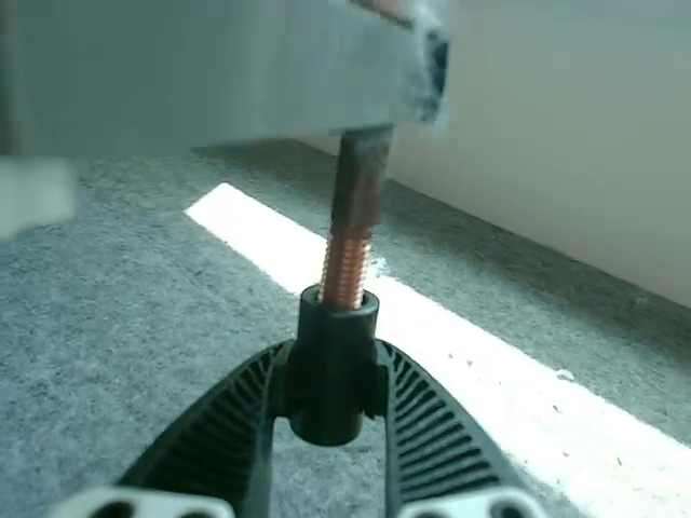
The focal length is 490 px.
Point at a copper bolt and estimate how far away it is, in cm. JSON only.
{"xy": [363, 153], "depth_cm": 9.9}
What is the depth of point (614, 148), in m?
0.426
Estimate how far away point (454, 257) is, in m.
0.454
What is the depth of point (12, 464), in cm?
23.1
